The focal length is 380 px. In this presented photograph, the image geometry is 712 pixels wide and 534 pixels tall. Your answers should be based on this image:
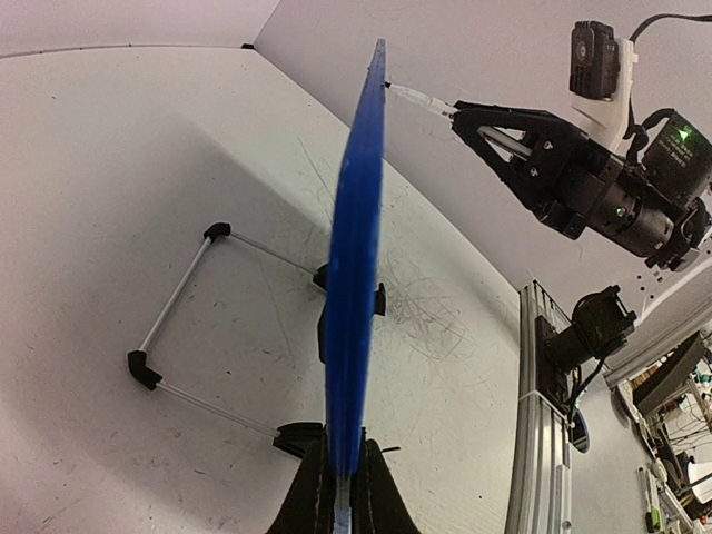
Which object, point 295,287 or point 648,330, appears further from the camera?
point 648,330

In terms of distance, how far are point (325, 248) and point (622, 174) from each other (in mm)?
282

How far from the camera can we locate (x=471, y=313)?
1.601 ft

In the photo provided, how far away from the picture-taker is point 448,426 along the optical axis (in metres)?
0.323

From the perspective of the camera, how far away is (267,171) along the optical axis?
1.361ft

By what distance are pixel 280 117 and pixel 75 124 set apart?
1.008 feet

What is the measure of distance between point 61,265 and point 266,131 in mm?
335

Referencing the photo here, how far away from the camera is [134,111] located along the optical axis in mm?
339

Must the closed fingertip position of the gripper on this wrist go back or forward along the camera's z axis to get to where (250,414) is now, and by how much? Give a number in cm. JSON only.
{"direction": "forward", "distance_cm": 13.1}

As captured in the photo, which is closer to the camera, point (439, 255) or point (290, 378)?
point (290, 378)

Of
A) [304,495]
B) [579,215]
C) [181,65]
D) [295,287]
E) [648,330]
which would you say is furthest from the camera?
[648,330]

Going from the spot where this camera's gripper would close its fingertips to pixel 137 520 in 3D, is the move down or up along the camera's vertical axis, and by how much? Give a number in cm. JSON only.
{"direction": "down", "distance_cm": 8.1}

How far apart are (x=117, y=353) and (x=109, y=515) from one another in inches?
3.79

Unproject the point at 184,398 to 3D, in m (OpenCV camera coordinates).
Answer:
(-0.098, 0.084, 0.205)

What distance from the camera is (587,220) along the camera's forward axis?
0.697 feet

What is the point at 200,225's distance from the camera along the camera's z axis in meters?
0.303

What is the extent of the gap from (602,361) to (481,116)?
16.76 inches

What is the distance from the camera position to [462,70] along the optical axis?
1.903 ft

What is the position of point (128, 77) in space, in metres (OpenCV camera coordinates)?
(-0.264, -0.222, 0.370)

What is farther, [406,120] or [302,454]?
[406,120]

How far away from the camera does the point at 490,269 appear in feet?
2.073

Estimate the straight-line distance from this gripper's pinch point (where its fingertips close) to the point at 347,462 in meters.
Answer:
0.032

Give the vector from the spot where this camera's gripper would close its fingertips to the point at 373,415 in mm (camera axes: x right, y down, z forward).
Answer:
(21, 71, 189)

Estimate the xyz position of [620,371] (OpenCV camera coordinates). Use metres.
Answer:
(0.590, 0.239, 0.645)

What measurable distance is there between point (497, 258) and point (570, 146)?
1.641 feet

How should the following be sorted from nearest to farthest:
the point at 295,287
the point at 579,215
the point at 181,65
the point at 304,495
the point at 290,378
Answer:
the point at 304,495
the point at 579,215
the point at 290,378
the point at 295,287
the point at 181,65

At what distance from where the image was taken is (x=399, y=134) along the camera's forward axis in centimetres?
66.6
